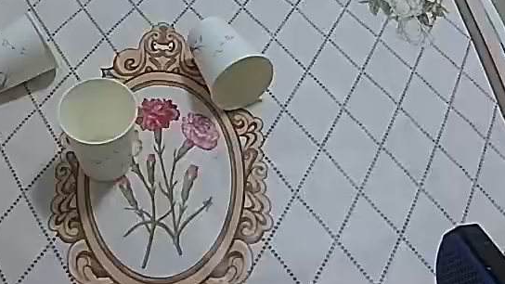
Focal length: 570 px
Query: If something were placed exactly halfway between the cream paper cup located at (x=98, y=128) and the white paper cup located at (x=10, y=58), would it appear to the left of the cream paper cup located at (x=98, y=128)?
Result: Yes
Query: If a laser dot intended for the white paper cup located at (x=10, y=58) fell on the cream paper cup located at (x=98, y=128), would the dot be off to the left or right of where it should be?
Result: Right
